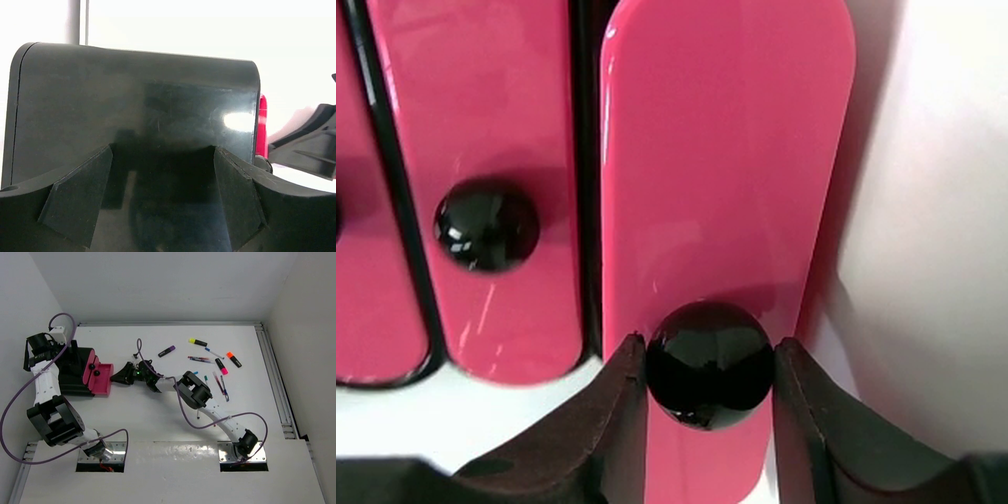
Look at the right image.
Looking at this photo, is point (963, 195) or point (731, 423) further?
point (731, 423)

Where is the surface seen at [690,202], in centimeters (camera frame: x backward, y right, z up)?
(-13.7, 0.4, 1.1)

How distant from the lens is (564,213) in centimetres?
20.6

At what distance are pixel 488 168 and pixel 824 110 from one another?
0.11m

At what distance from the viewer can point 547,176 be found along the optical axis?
197 millimetres

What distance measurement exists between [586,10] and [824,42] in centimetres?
7.8

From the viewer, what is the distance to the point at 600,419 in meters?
0.09

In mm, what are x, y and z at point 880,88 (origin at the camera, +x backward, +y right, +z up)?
(-125, 44, 34)

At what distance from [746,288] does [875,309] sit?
0.112ft

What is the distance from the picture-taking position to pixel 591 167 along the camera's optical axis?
19.8 cm

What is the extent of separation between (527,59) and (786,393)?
119 millimetres

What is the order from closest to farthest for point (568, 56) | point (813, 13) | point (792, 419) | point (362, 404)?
point (792, 419) < point (813, 13) < point (568, 56) < point (362, 404)

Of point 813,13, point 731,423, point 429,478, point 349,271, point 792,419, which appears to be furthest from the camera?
point 349,271

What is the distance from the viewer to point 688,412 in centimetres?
13.5

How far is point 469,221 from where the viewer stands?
0.18m

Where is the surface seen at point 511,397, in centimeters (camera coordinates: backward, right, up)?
(-65.7, -16.8, -15.5)

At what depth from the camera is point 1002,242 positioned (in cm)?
8.6

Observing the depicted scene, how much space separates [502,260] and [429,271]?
0.160 ft

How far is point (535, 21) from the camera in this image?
0.553 ft

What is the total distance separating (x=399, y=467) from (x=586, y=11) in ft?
0.51

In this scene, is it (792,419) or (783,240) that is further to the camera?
(783,240)

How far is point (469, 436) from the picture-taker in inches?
26.75

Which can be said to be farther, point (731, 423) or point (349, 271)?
point (349, 271)
